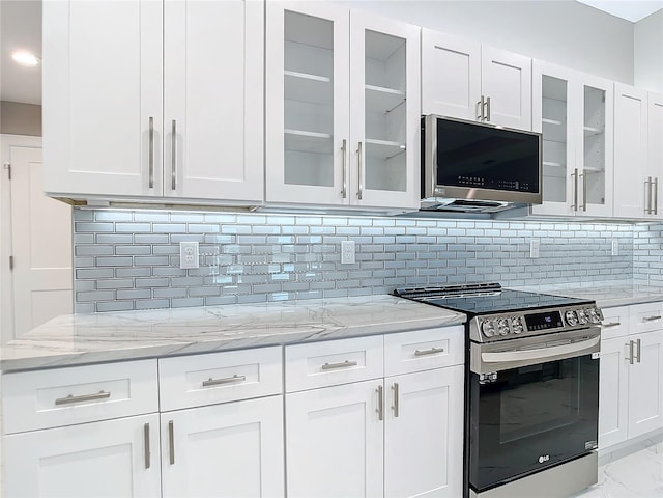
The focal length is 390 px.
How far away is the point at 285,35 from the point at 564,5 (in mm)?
2436

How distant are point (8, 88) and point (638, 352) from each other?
520 centimetres

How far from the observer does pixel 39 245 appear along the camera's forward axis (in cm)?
357

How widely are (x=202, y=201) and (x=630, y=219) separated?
2916mm

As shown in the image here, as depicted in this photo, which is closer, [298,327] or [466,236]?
[298,327]

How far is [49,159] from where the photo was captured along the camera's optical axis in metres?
1.40

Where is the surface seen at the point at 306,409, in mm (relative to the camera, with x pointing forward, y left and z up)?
(1456, 96, -605)

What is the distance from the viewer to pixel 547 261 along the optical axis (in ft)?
9.52

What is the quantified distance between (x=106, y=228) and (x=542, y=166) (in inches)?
92.5

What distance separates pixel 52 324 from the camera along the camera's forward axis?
1516mm

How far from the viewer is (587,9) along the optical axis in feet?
9.91

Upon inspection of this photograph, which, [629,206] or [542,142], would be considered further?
[629,206]

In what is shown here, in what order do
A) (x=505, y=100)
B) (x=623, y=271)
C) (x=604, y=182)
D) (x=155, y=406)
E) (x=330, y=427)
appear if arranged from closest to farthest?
1. (x=155, y=406)
2. (x=330, y=427)
3. (x=505, y=100)
4. (x=604, y=182)
5. (x=623, y=271)

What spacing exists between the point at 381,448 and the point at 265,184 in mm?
1219

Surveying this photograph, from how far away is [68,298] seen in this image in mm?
3713

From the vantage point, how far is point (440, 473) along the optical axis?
171 cm

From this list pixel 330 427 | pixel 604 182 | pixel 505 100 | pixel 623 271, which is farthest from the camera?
pixel 623 271

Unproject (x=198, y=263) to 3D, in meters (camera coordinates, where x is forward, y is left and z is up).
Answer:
(1.89, 0.65, -0.07)

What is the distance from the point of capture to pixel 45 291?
3594 millimetres

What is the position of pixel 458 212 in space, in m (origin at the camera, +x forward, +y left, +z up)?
(2.41, -0.79, 0.23)

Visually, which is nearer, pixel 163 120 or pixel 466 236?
pixel 163 120

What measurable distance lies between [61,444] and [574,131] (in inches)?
119

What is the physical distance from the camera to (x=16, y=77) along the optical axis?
317cm
